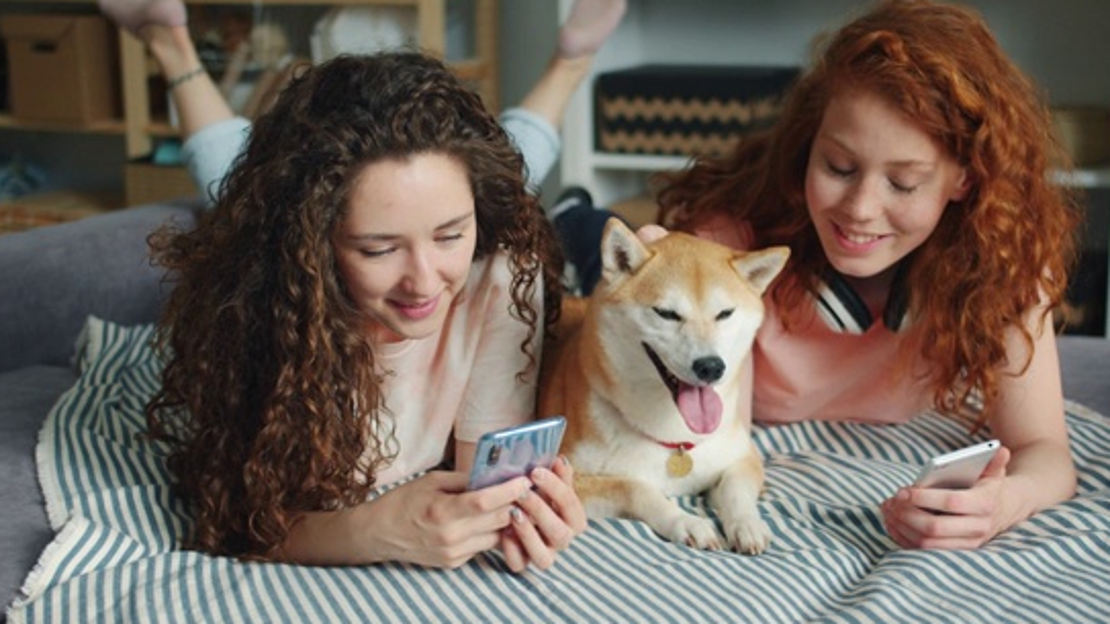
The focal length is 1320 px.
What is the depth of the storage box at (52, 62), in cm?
356.2
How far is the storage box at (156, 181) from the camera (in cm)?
344.1
